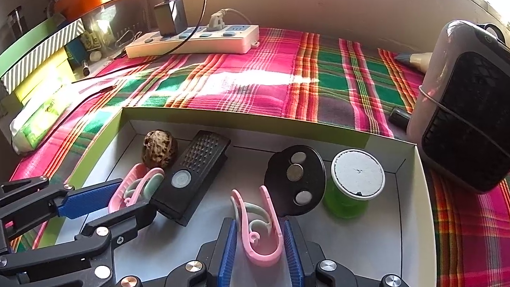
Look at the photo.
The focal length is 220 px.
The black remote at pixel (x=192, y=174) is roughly 2.9 cm across.
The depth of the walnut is 14.5 cm.
